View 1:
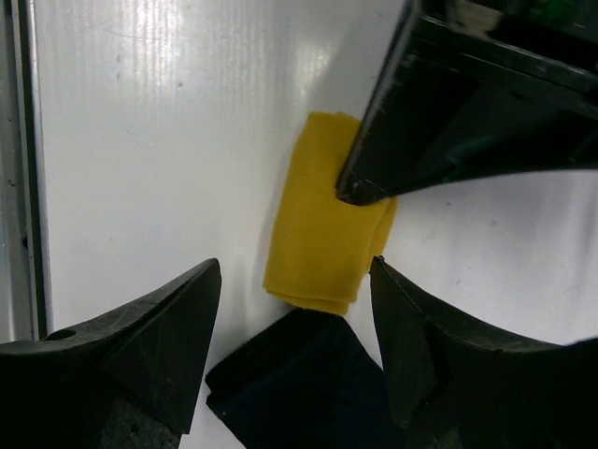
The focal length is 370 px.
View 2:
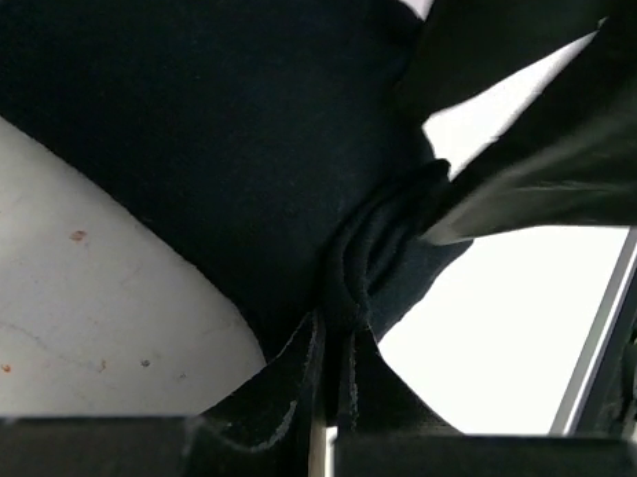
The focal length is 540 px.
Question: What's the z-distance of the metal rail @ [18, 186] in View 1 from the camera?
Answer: The estimated depth of the metal rail @ [18, 186] in View 1 from the camera is 0.168 metres.

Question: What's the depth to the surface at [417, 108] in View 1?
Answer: The surface at [417, 108] in View 1 lies at roughly 0.118 metres from the camera.

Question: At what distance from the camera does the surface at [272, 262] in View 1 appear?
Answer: The surface at [272, 262] in View 1 appears at a camera distance of 0.169 metres.

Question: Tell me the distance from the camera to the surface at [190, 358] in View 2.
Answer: By my estimate, the surface at [190, 358] in View 2 is 0.130 metres from the camera.

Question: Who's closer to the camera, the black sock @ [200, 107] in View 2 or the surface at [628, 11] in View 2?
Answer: Of the black sock @ [200, 107] in View 2 and the surface at [628, 11] in View 2, the camera is closer to the surface at [628, 11] in View 2.

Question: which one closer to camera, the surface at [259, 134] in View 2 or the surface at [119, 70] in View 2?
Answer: Looking at the surface at [259, 134] in View 2 and the surface at [119, 70] in View 2, the camera sits closer to the surface at [119, 70] in View 2.

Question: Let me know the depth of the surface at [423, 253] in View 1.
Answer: The depth at the surface at [423, 253] in View 1 is 0.207 metres.

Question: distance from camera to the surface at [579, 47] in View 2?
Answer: The z-distance from the camera to the surface at [579, 47] in View 2 is 0.081 metres.

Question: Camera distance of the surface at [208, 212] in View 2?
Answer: The camera is separated from the surface at [208, 212] in View 2 by 0.128 metres.

